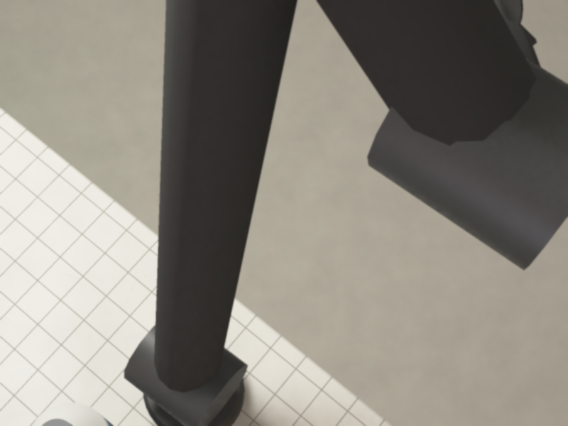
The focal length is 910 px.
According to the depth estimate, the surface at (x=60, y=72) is 1.732 meters from the camera.
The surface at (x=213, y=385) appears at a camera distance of 0.719 meters.
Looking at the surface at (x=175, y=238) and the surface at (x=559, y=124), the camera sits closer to the surface at (x=559, y=124).
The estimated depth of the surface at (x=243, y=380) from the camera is 0.830 meters.
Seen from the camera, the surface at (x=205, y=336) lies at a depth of 0.626 meters.
